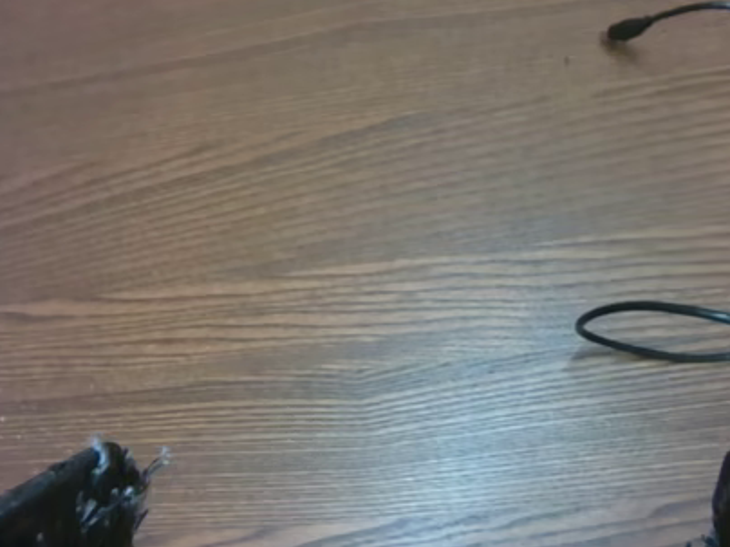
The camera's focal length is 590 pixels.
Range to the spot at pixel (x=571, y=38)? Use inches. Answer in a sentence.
Along the camera's viewing axis, the spot at pixel (x=571, y=38) is 17.2 in out.
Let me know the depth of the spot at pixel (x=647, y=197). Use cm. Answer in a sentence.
The depth of the spot at pixel (x=647, y=197) is 37.5 cm.
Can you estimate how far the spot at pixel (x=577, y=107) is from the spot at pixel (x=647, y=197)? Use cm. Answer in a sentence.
The vector from the spot at pixel (x=647, y=197) to the spot at pixel (x=577, y=107) has a length of 8.8 cm.
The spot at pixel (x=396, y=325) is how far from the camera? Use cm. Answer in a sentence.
The camera is separated from the spot at pixel (x=396, y=325) by 38.7 cm.
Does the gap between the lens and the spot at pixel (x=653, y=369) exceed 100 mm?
yep
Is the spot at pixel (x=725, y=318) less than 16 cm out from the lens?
nope
